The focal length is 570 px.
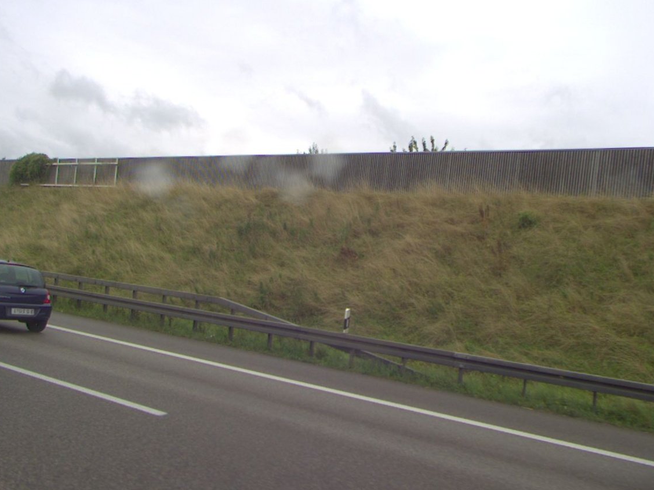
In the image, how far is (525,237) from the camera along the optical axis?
65.4 ft

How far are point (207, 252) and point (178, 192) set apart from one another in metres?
9.03

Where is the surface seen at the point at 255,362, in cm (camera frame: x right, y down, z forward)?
(-153, 240, 1202)

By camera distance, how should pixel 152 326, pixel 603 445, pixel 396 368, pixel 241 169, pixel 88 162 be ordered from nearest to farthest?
pixel 603 445
pixel 396 368
pixel 152 326
pixel 241 169
pixel 88 162

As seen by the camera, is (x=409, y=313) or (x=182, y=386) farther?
(x=409, y=313)

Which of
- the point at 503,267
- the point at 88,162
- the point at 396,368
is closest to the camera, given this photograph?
the point at 396,368

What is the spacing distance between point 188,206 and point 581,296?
1992cm

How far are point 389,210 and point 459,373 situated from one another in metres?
12.5

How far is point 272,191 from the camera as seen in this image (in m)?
29.0

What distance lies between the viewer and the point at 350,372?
12.4 metres

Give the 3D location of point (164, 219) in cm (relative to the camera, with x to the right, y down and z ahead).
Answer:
(-821, -119, 2897)

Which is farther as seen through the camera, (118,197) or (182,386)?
(118,197)

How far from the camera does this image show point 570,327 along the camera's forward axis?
15.4m

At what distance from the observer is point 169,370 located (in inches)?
366

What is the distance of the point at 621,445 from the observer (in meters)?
8.02

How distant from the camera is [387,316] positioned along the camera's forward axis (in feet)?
57.8

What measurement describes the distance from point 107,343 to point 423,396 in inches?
257

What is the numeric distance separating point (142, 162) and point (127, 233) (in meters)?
9.25

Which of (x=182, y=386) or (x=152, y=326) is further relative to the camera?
(x=152, y=326)

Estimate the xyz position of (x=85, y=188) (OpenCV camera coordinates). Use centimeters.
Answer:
(-1534, -343, 3661)

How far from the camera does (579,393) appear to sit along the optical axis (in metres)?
11.7

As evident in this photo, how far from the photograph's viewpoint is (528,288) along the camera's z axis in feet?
56.0

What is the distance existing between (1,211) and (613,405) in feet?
124
